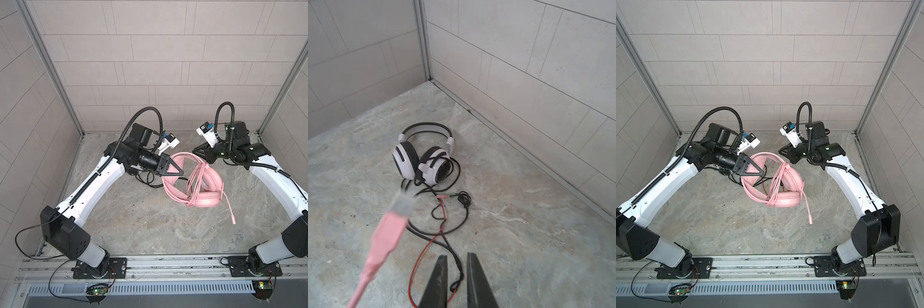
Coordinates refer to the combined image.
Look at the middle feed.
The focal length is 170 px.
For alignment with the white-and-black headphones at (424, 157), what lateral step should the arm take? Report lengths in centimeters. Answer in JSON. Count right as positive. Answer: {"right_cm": -8}
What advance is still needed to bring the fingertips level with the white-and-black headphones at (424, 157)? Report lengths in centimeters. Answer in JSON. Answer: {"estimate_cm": 34}
